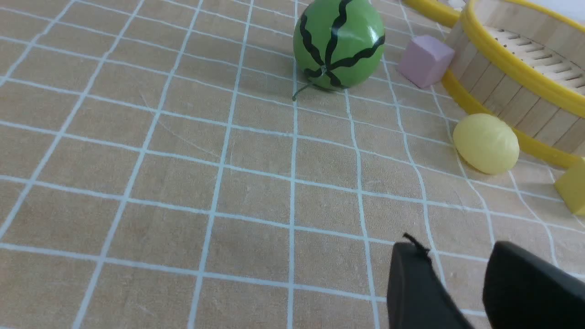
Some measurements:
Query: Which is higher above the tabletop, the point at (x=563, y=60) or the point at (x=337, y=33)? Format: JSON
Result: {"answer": "point at (x=337, y=33)"}
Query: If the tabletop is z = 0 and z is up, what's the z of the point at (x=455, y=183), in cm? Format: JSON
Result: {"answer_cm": 0.0}
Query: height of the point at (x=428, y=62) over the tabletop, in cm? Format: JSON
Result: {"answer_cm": 2.5}
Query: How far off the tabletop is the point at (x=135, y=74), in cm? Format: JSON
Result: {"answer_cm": 0.0}
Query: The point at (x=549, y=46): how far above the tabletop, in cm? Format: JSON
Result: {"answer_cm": 3.0}
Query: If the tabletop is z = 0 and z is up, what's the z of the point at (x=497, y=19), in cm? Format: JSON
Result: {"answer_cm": 3.8}
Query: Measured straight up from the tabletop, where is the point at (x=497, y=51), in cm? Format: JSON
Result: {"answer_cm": 5.9}
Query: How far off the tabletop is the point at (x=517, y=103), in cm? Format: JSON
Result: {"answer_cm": 3.2}
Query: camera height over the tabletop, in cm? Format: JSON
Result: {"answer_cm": 19.0}
